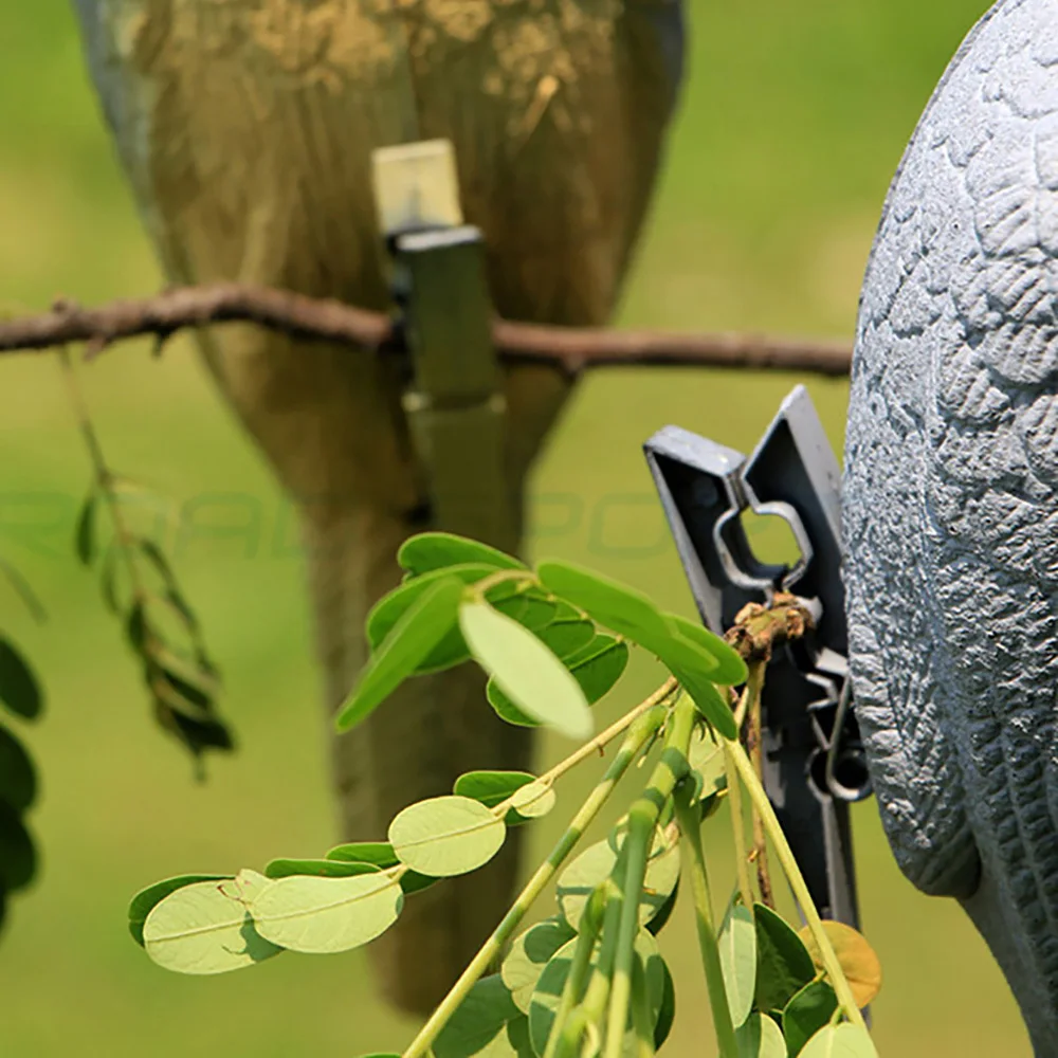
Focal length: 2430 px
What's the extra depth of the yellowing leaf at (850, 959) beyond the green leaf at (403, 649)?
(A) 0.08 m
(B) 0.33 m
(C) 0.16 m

A

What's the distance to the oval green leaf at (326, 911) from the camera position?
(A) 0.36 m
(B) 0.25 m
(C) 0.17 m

A

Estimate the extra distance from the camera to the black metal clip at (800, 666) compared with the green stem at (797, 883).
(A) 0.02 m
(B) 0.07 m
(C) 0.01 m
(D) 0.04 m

B

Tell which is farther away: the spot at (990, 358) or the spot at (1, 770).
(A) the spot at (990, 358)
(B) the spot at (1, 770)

B

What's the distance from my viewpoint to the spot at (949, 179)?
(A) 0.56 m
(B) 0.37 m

B

